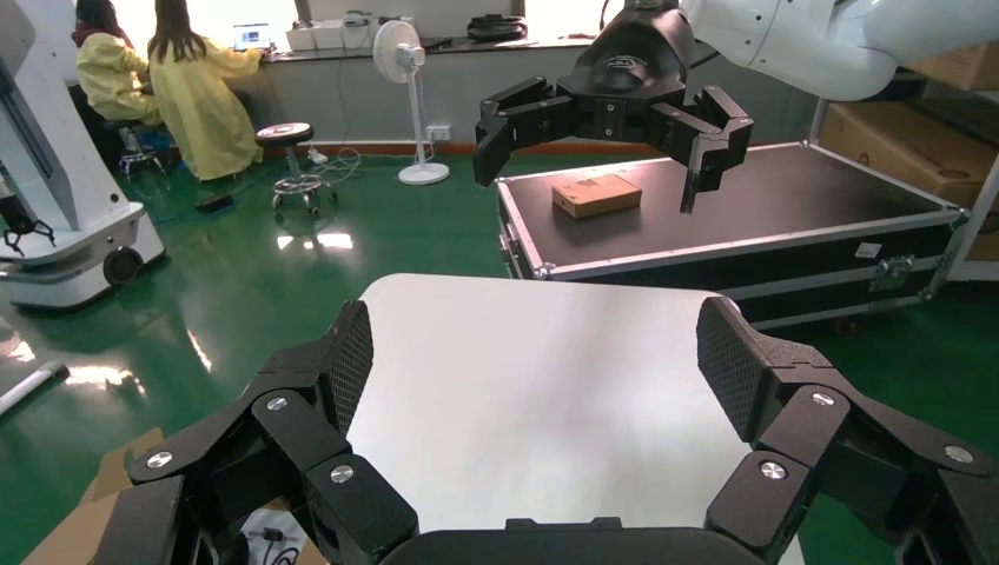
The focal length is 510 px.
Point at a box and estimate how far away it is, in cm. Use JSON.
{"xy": [591, 197], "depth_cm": 161.0}
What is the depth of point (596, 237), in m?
1.481
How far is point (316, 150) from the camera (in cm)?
373.5
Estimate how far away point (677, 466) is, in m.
0.545
